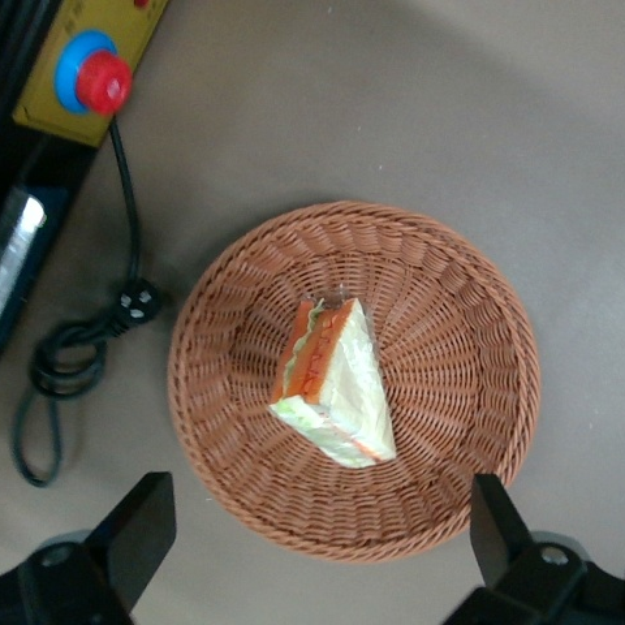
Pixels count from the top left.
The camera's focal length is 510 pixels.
Q1. The round reddish-brown wicker basket located at x=465, y=288, left or right of the fingertips, and how much?
A1. right: 9.3 cm

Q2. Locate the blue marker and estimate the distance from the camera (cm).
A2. I can't find the blue marker in this picture.

Q3. Locate a sandwich with one point.
A3. x=336, y=383

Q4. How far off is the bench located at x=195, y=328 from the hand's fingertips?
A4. The camera can't see the bench from here.

